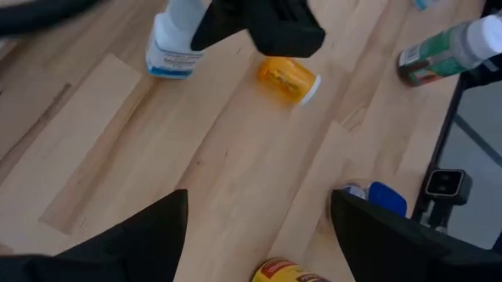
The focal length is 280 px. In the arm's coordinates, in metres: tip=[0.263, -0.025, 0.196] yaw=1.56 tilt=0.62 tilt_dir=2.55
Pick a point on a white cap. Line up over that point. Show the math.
White cap: at (487, 35)
Spot straight below the gripper: (179, 200)
Gap right in the image ≈ 0.355 m
Gap up in the image ≈ 0.202 m
Image right, in the arm's axes = (cos(yaw), sin(yaw)) = (cos(1.56), sin(1.56)) = (0.011, 1.000)
Image up, in the arm's axes = (-sin(yaw), cos(yaw)) = (-1.000, 0.011)
Move = gap right · image right + gap up · image up = 0.355 · (0.011, 1.000) + 0.202 · (-1.000, 0.011) = (-0.198, 0.357) m
Target = tip + move = (0.263, -0.025) + (-0.198, 0.357) = (0.065, 0.332) m
Distance to move = √((-0.198)² + 0.357²) = 0.408 m
Lined up already (within 0.02 m)? 0.408 ≥ 0.02, so no
